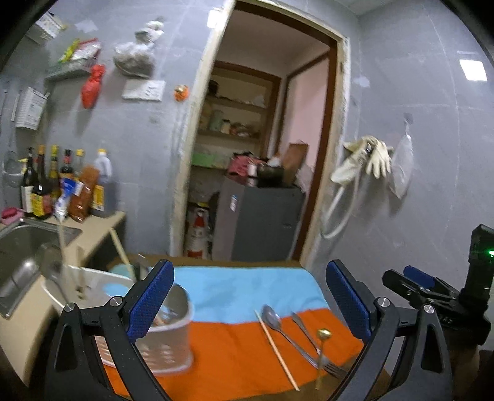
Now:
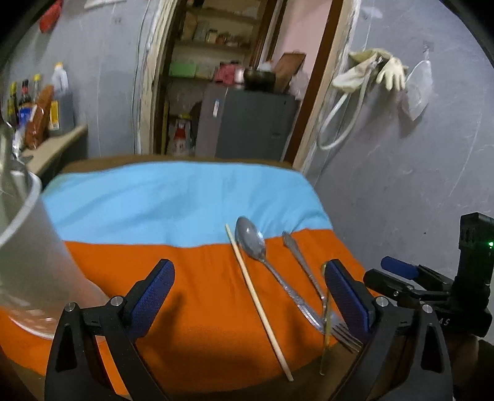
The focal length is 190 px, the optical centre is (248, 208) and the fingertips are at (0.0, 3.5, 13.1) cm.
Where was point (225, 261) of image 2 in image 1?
[256, 331]
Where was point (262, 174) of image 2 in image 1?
[278, 273]
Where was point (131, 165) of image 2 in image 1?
[183, 266]
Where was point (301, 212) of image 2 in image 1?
[305, 299]
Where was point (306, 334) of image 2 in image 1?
[306, 369]
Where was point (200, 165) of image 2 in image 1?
[235, 271]
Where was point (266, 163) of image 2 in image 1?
[280, 265]
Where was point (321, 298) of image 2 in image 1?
[316, 350]
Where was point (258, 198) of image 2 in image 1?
[275, 290]
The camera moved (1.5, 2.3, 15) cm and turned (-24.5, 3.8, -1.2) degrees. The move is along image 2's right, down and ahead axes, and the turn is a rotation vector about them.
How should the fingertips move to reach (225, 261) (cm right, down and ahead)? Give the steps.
In image 1: (256, 331)
Lens distortion: too large to triangulate
Depth by eye ≈ 19.7 cm
Right of the camera ≈ -2.4 cm
Down from the camera ≈ 5.7 cm
Offset = (right, down, depth) − fingertips = (-2.4, 5.7, 19.7) − (0.0, 3.5, 13.1) = (-2.4, 2.2, 6.6) cm
Between the fingers? no
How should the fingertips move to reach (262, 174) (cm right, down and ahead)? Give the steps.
In image 1: (278, 273)
Lens distortion: too large to triangulate
Depth by eye ≈ 32.7 cm
Right of the camera ≈ 2.6 cm
Down from the camera ≈ -5.8 cm
Offset = (right, down, depth) − fingertips = (2.6, -5.8, 32.7) − (0.0, 3.5, 13.1) = (2.6, -9.3, 19.6) cm
Between the fingers? no
